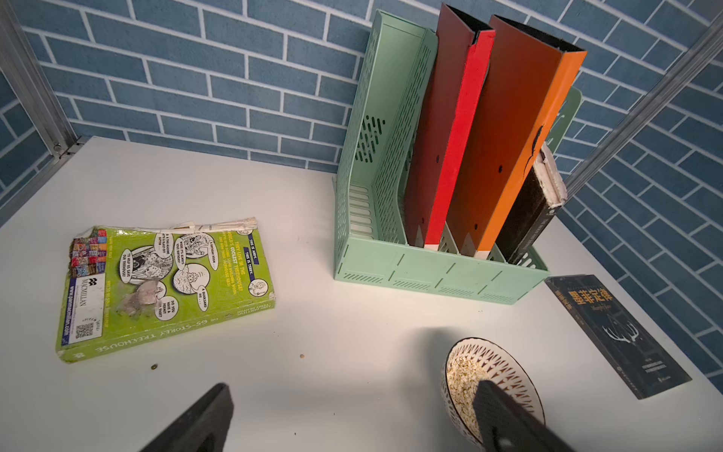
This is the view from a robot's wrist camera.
Operator: Tell the distance of the fingers tips to the small round patterned ceramic bowl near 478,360.
A. 279 millimetres B. 166 millimetres
Robot: A
Operator: what's the side-to-side gap from the fingers to the mint file rack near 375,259
A. left 30 millimetres B. right 30 millimetres
Robot: B
Operator: Tell me how far into the scene the mint file rack sits, measured from the camera.
A. 3423 millimetres B. 1605 millimetres C. 353 millimetres D. 752 millimetres
Robot: C
Operator: In a straight line, how far is the dark book near 540,200 from the fingertips?
A. 213 millimetres B. 315 millimetres
Robot: B
